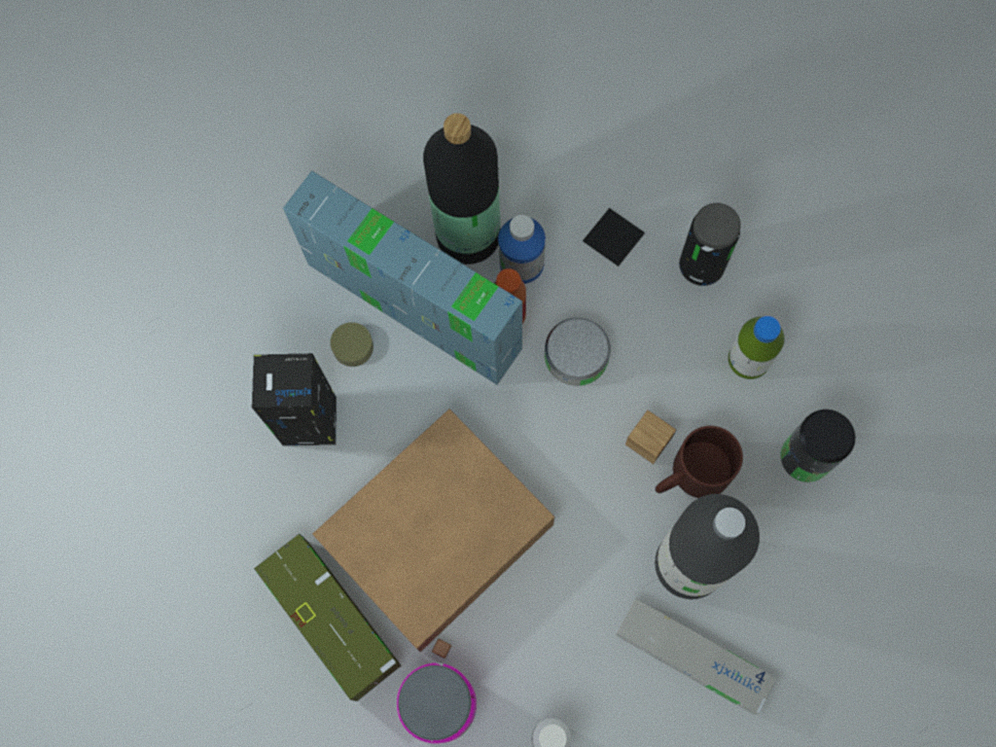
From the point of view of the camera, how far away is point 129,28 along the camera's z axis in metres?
1.778

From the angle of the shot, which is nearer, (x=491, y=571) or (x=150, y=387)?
(x=491, y=571)

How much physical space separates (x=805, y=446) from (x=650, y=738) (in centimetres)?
39.6

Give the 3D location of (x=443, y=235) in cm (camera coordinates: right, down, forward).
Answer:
(-7.1, -17.8, 160.1)

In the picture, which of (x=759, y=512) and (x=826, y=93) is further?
(x=826, y=93)

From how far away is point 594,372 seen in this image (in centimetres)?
158.6

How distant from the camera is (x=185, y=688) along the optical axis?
59.74 inches

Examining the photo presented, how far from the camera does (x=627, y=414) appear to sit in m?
1.605

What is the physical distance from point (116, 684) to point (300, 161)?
0.726 meters

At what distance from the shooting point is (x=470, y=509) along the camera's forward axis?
1.510 meters

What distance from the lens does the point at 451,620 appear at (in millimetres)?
1512

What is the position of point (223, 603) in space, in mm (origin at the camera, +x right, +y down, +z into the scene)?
(-342, 286, 1546)

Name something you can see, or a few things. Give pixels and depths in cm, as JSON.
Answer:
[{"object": "box", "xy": [294, 399], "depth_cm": 141.6}, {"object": "bottle", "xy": [463, 190], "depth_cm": 144.3}]

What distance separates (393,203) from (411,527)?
0.461 m

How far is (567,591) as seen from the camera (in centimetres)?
154.2

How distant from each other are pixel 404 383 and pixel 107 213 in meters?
0.478

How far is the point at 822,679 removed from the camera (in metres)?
1.507

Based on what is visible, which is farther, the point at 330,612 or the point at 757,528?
the point at 330,612
